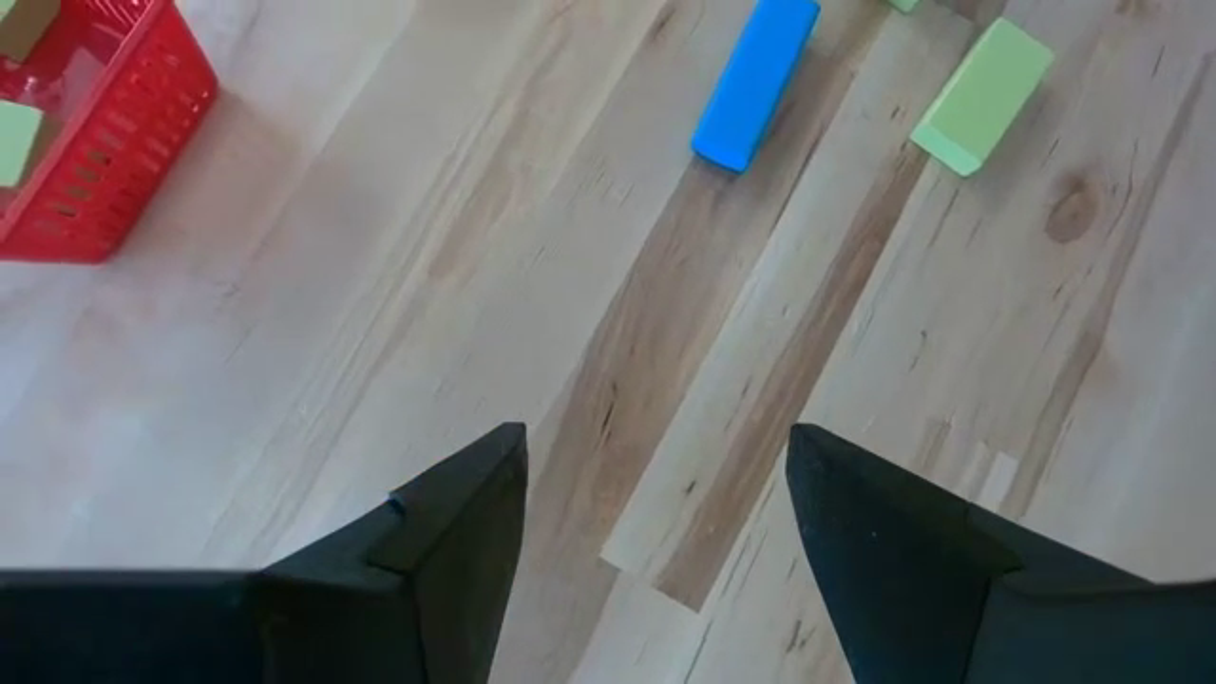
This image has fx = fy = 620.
straight-line distance the green block seen at column 983, row 94 to the blue bar seen at column 757, row 80: 9.6cm
the green block - width: 3.0cm
length of the green block: 6.4cm
sensor-to-blue bar distance: 24.9cm
